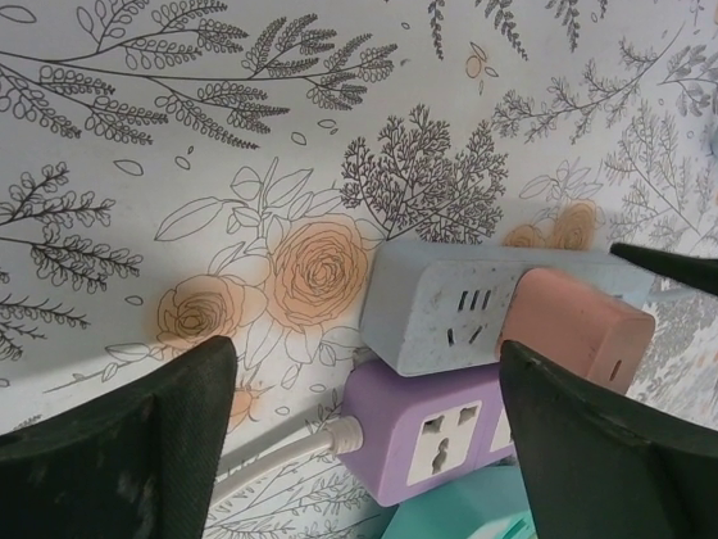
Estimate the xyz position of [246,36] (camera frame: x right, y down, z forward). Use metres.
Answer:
(-0.029, -0.060, 0.132)

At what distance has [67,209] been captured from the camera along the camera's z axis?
0.122m

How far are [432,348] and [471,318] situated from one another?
0.019 meters

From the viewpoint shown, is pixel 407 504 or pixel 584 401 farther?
pixel 407 504

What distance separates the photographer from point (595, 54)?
0.702 feet

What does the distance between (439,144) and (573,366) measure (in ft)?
0.297

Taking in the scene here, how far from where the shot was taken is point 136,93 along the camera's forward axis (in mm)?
122

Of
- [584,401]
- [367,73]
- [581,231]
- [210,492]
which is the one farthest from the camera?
[581,231]

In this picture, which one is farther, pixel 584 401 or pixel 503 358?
pixel 503 358

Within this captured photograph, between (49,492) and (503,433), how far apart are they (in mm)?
200

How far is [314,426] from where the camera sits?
0.199 meters

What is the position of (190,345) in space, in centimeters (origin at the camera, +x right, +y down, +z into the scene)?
(-5.2, 2.4, 15.5)

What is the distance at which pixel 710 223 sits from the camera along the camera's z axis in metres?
0.354

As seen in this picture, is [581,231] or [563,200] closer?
[563,200]

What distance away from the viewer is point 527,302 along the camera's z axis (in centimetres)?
18.8

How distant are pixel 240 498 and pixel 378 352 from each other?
79mm

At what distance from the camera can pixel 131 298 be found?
5.48 inches

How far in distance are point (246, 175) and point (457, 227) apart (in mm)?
93

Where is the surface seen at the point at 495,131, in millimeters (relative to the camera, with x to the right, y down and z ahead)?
(53, -54, 196)

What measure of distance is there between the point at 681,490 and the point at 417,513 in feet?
0.547

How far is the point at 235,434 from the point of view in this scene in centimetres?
17.8

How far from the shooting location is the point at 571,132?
22.4 cm

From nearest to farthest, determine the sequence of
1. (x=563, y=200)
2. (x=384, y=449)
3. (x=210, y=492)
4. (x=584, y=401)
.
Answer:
(x=584, y=401) → (x=210, y=492) → (x=384, y=449) → (x=563, y=200)
